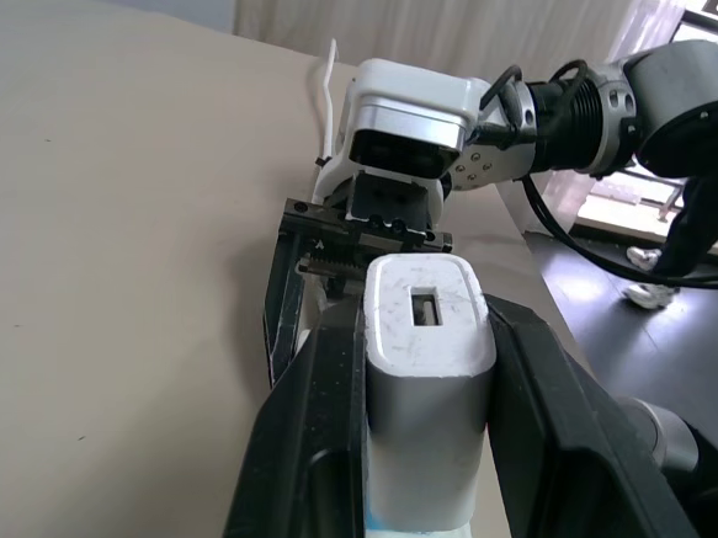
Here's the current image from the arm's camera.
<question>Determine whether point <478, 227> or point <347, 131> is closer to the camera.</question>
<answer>Point <347, 131>.</answer>
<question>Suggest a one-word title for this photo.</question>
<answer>Robotics</answer>
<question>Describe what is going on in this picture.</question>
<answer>Two dark gripper fingers hold a small block-shaped object with a rectangular slot in its end. Behind it, a jointed mechanical arm with cables reaches in over a table. A curtain, a bright window and part of a person's feet can be seen in the background.</answer>
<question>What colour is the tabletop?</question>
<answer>The tabletop is beige.</answer>
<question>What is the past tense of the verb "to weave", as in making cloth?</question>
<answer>The past tense of "to weave" is "wove".</answer>
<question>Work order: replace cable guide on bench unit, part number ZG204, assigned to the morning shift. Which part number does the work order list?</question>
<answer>The work order lists part number ZG204.</answer>
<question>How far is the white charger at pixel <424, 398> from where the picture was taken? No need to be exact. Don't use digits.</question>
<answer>Seventy-nine millimetres.</answer>
